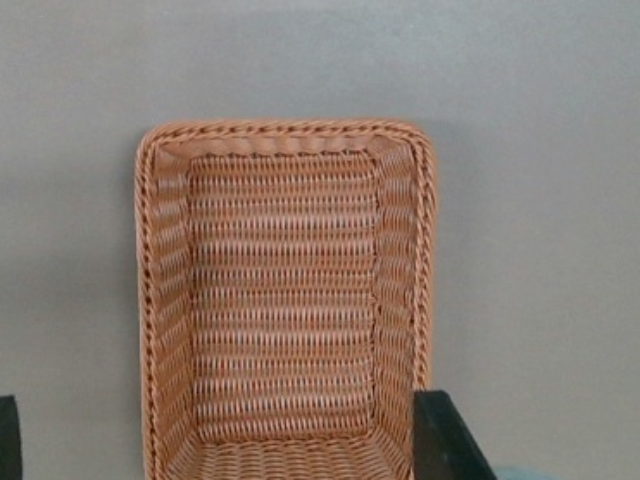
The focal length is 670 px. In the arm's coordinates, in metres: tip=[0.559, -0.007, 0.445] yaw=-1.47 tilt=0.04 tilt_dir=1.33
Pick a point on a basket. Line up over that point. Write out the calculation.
Basket: pixel (285, 232)
Spot straight below the gripper: (262, 178)
Error right in the picture ≈ 0.020 m
Error up in the picture ≈ -0.049 m
Picture right, in the arm's axes = (cos(yaw), sin(yaw)) = (cos(-1.47), sin(-1.47)) = (0.101, -0.995)
Picture up, in the arm's axes = (-sin(yaw), cos(yaw)) = (0.995, 0.101)
Move = error right · picture right + error up · picture up = 0.020 · (0.101, -0.995) + (-0.049) · (0.995, 0.101) = (-0.047, -0.025) m
New position = tip + move = (0.559, -0.007) + (-0.047, -0.025) = (0.512, -0.032) m
Distance to move = √((-0.047)² + (-0.025)²) = 0.053 m
Lined up to begin with (within 0.02 m)? 0.053 ≥ 0.02, so no
